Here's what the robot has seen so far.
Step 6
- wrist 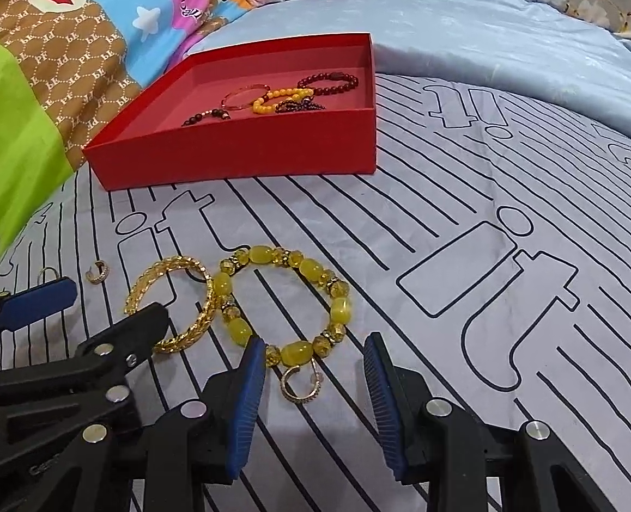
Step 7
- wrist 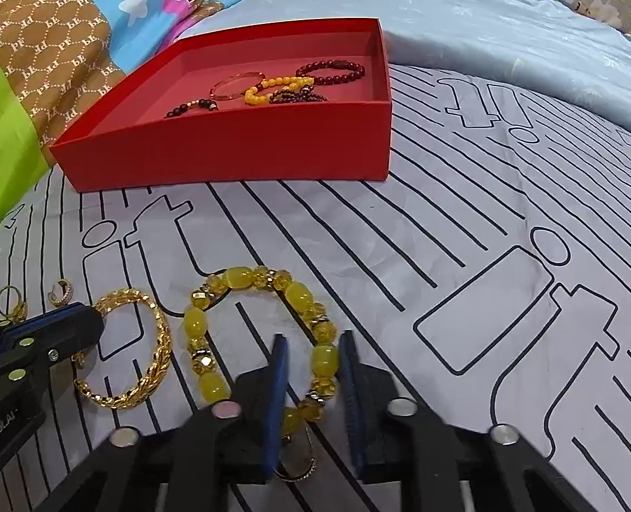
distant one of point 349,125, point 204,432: Point 349,125
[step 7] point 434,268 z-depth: 14.7 cm
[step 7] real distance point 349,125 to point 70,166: 20.5 cm
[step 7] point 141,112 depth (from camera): 29.2 cm
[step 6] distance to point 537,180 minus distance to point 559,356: 8.2 cm
